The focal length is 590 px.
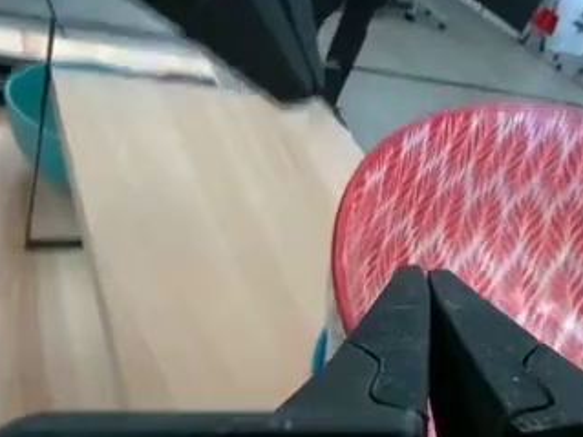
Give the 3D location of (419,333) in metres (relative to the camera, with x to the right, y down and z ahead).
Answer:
(0.017, 0.015, 0.076)

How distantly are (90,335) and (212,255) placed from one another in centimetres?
17.7

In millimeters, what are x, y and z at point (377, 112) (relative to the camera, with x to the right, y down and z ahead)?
(475, -578, 3169)

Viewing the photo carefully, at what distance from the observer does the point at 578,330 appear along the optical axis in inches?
5.99

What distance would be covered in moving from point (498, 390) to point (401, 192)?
3.50 inches

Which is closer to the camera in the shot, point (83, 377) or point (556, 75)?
point (83, 377)

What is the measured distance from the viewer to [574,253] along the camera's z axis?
0.158 meters

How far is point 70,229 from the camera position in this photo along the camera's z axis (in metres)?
0.503

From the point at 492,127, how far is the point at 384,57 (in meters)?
3.892

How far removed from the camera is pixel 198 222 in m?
0.307

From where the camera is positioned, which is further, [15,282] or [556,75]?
[556,75]

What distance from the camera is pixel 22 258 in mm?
464

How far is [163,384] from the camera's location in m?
0.223

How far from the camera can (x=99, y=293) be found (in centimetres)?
25.3

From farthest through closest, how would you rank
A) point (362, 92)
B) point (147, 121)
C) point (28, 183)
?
point (362, 92) → point (28, 183) → point (147, 121)

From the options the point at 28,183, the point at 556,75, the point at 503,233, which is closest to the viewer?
the point at 503,233

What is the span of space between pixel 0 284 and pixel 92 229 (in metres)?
0.195

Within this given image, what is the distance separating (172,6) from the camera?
168 mm

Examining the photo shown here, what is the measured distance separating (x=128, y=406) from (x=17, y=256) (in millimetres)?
290

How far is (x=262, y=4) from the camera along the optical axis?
0.528ft

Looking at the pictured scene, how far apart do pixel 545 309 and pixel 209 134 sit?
267mm

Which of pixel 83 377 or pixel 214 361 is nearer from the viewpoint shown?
pixel 214 361

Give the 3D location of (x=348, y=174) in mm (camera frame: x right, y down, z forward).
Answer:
(39, -29, 392)
